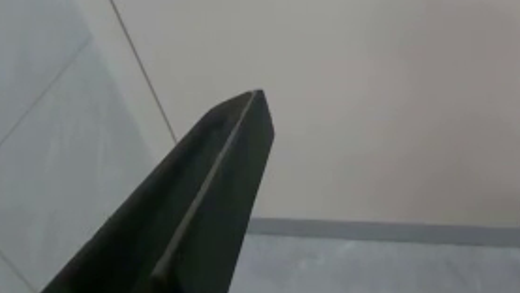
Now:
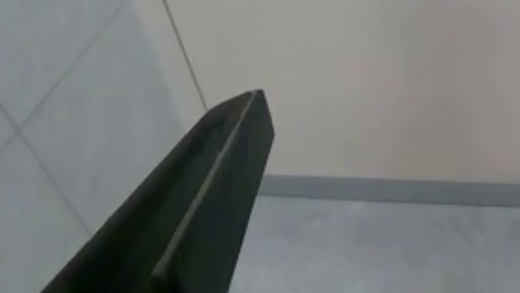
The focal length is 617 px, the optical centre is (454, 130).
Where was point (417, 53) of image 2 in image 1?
[408, 95]
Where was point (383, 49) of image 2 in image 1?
[371, 91]
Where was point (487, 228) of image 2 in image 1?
[485, 270]
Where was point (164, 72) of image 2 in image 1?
[133, 113]
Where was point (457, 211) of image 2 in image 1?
[453, 251]
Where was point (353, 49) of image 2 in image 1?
[338, 91]
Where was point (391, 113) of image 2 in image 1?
[380, 156]
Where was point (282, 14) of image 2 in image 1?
[259, 54]
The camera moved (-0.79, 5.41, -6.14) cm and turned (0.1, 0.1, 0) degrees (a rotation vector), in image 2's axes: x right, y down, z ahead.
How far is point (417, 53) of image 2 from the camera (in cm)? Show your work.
In image 1: (408, 95)
Lens distortion: small
Corrected for the turn = (408, 95) rotated by (-0.1, -0.1, 0) degrees = (407, 96)
Shift in y = 96 - 53 = 43 px
Pixels from centre = 96 - 130 = -34 px
Depth = (focal length * move down - pixels from centre * move ahead) / shift = (617 * 5.41 - (-34) * (-6.14)) / 43 = (3337.97 - 208.76) / 43 = 3129.21 / 43 = 72.8 cm
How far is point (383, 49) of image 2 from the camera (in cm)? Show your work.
In image 1: (371, 91)
Lens distortion: small
Corrected for the turn = (371, 91) rotated by (-0.1, -0.1, 0) degrees = (370, 92)
Shift in y = 92 - 49 = 43 px
Pixels from centre = 92 - 130 = -38 px
Depth = (focal length * move down - pixels from centre * move ahead) / shift = (617 * 5.41 - (-38) * (-6.14)) / 43 = (3337.97 - 233.32) / 43 = 3104.65 / 43 = 72.2 cm
